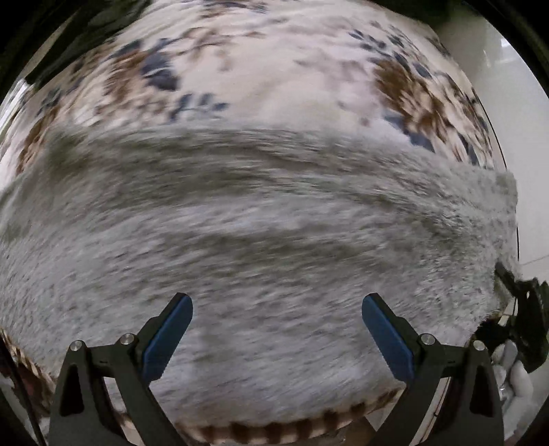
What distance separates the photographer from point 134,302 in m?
0.128

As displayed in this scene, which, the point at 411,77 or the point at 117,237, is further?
the point at 411,77

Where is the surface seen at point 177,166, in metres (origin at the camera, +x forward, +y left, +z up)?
(0.138, 0.074, 0.049)

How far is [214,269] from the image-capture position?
13.9 centimetres

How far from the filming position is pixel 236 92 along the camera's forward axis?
15.6 centimetres

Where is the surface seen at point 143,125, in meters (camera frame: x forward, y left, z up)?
(0.147, 0.125, 0.100)

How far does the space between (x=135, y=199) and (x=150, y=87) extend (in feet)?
0.433

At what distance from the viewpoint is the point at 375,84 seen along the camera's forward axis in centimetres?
17.3

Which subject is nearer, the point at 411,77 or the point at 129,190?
the point at 129,190

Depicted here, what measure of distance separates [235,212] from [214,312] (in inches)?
2.84

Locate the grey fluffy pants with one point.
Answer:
(275,223)

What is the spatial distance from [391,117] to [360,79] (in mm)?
54

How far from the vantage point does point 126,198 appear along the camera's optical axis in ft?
0.436

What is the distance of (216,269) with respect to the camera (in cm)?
13.9

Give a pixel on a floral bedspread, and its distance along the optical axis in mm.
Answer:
(275, 69), 161 mm

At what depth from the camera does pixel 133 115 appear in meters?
0.148

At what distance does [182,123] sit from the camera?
0.491 ft

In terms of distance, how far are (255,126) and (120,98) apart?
0.172 m

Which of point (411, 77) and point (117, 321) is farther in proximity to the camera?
point (411, 77)
